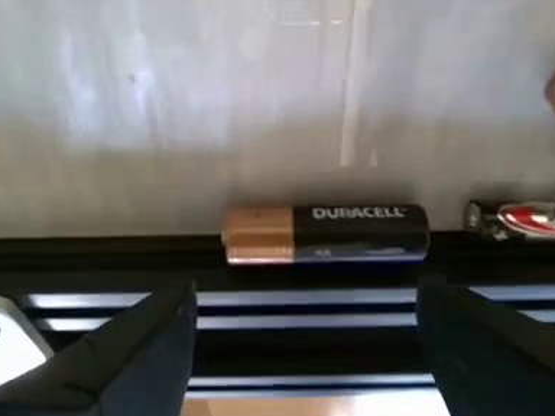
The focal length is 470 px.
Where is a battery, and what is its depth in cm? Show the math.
Pixel: (288, 233)
Endpoints: (223, 236), (428, 231)
Size in pixels = sqrt((428 - 223)^2 + (236 - 231)^2) = 205 px
Actual size: about 4.8 cm
Distance from the camera = focal length * actual size / size in pixels = 470 * 4.8 / 205 = 11.0 cm
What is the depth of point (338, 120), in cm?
9.7
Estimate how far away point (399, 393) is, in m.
0.170
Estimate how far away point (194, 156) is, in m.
0.104
